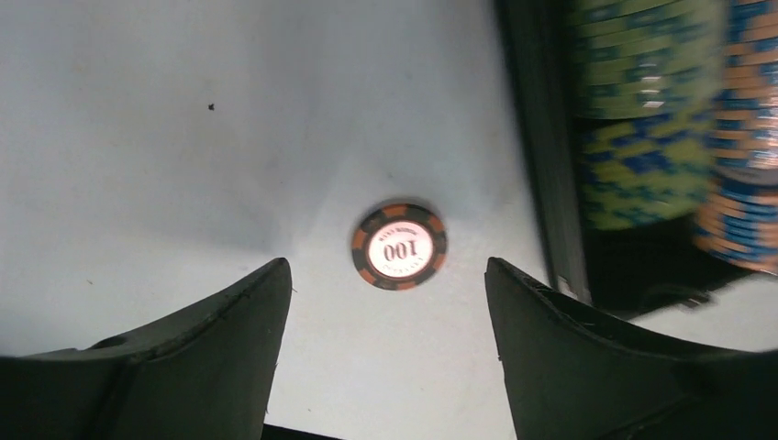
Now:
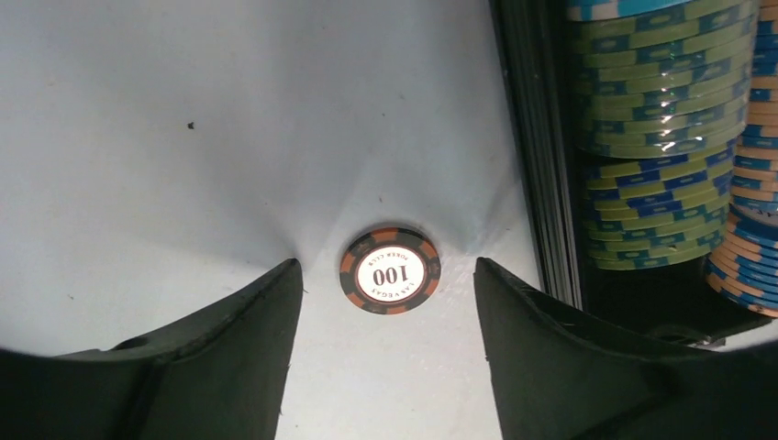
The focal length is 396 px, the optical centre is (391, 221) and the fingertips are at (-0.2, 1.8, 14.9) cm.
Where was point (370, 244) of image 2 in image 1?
[381, 219]
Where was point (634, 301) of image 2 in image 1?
[629, 264]
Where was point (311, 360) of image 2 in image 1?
[323, 341]
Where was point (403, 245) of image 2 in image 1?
[412, 220]
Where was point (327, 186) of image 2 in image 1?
[338, 164]
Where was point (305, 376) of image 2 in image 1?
[317, 357]
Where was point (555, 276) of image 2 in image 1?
[558, 247]
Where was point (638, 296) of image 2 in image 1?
[632, 260]
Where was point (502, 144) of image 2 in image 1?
[503, 119]
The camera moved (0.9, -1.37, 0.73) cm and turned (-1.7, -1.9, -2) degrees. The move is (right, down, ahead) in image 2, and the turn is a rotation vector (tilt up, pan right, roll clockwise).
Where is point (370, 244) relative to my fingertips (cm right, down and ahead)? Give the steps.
Match in image 1: (381, 219)
Lens distortion: small
With the camera's turn undone = (381, 219) rotated by (1.7, 1.9, 2) degrees = (394, 207)
Disparity in y = 207 - 244 = -37 px
Pixels from centre = 207 - 221 = -14 px
Depth = (focal length · move down - pixels from centre · move ahead) / disparity = (396 · (-1.37) - (-14) · 0.73) / (-37) = (-542.52 - (-10.22)) / (-37) = -532.3 / (-37) = 14.4 cm
Right of the camera = (x - centre x) · depth / focal length = (370 - 391) · 14.4 / 396 = -0.8 cm
Down from the camera = (y - centre y) · depth / focal length = (244 - 221) · 14.4 / 396 = 0.8 cm
Offset = (right, down, depth) - fingertips = (-0.8, 0.8, 14.4) - (-0.2, 1.8, 14.9) = (-0.6, -1.0, -0.5) cm
Between the fingers? maybe
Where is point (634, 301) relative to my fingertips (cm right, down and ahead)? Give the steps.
Match in image 1: (629, 264)
Lens distortion: small
With the camera's turn undone = (629, 264) rotated by (1.7, 1.9, 2) degrees = (645, 262)
Disparity in y = 262 - 301 = -39 px
Pixels from centre = 262 - 221 = 41 px
Depth = (focal length · move down - pixels from centre · move ahead) / disparity = (396 · (-1.37) - 41 · 0.73) / (-39) = (-542.52 - 29.93) / (-39) = -572.45 / (-39) = 14.7 cm
Right of the camera = (x - centre x) · depth / focal length = (634 - 391) · 14.7 / 396 = 9.0 cm
Down from the camera = (y - centre y) · depth / focal length = (301 - 221) · 14.7 / 396 = 3.0 cm
Offset = (right, down, depth) - fingertips = (9.0, 3.0, 14.7) - (-0.2, 1.8, 14.9) = (9.2, 1.2, -0.2) cm
Between the fingers? no
